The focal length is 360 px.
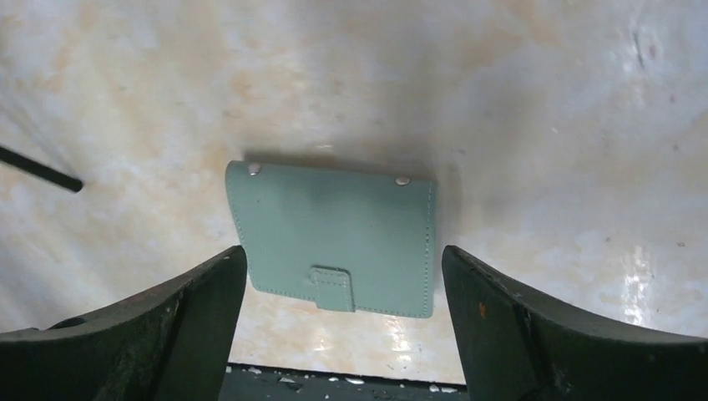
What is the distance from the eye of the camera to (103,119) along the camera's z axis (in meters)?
0.210

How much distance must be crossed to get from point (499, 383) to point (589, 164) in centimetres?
9.3

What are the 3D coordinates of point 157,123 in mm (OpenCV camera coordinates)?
(-109, -44, 198)

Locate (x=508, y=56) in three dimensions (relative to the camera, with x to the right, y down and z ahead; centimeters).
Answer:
(5.5, -5.2, 12.8)

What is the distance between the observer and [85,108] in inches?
8.25

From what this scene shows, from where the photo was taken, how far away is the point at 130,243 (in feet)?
0.872

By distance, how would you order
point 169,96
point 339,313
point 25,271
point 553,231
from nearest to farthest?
point 553,231 < point 169,96 < point 339,313 < point 25,271

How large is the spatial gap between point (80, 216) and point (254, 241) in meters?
0.172

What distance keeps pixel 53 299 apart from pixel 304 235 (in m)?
0.344

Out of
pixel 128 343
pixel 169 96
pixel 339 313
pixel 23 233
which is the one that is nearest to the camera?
pixel 128 343

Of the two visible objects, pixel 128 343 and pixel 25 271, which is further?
pixel 25 271

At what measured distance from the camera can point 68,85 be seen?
205mm

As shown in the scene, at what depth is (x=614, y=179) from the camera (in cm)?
13.8

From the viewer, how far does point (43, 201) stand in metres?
0.276

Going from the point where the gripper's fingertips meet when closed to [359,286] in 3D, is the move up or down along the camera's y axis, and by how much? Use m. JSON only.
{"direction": "down", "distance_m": 0.023}

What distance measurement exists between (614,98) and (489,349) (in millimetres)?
97

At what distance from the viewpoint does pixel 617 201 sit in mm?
142

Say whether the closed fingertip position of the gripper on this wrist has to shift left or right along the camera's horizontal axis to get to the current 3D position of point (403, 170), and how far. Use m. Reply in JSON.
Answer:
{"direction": "right", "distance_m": 0.026}

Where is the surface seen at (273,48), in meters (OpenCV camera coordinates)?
(-0.035, -0.066, 0.155)

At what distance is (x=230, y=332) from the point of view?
0.419 ft

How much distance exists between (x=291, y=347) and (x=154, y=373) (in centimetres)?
20.5

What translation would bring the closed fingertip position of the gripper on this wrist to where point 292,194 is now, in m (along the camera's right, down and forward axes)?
(-0.025, -0.025, 0.023)

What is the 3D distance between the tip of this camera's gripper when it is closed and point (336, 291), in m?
0.052

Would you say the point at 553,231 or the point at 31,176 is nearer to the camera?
the point at 553,231

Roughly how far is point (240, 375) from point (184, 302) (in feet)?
0.860

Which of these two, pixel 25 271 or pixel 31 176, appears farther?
pixel 25 271

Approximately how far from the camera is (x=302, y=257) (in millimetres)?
188
